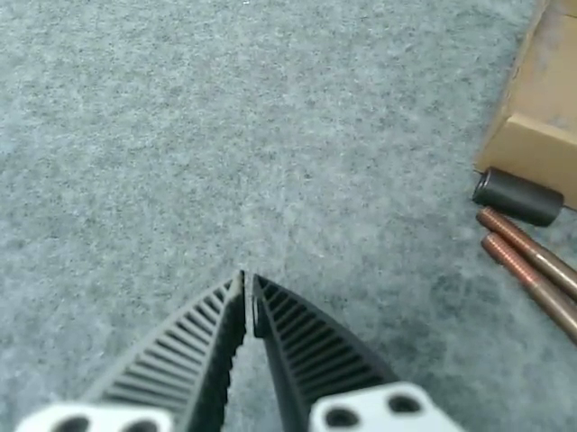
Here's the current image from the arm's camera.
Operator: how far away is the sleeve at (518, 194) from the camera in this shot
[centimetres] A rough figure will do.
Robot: Approximately 18 centimetres.
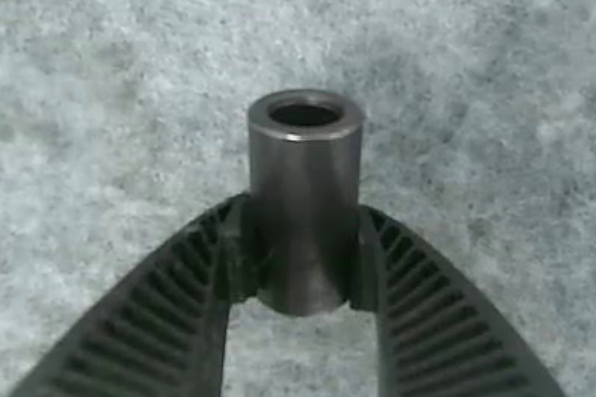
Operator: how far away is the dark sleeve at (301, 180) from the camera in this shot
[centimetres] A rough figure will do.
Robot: Approximately 11 centimetres.
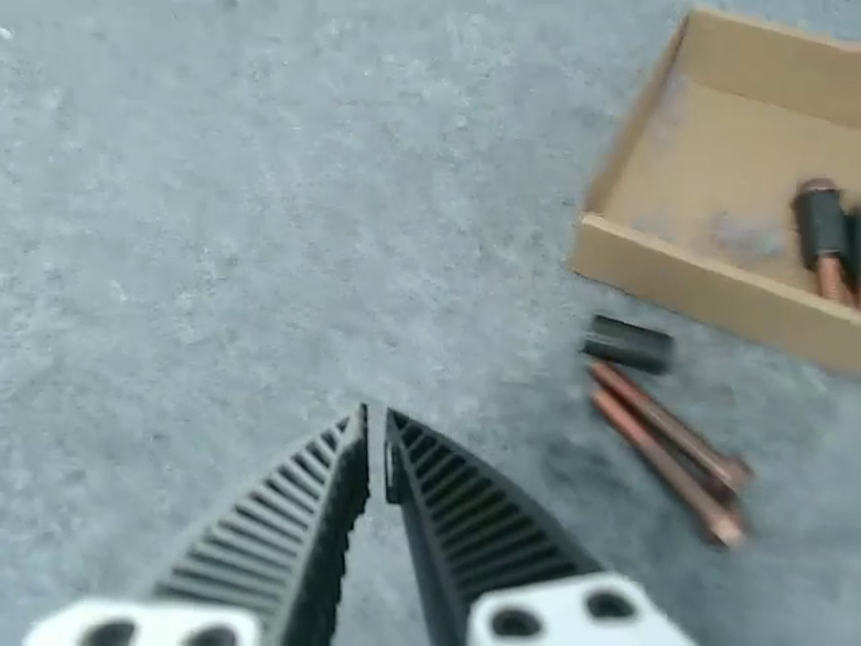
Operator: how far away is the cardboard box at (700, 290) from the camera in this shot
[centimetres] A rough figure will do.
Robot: Approximately 24 centimetres.
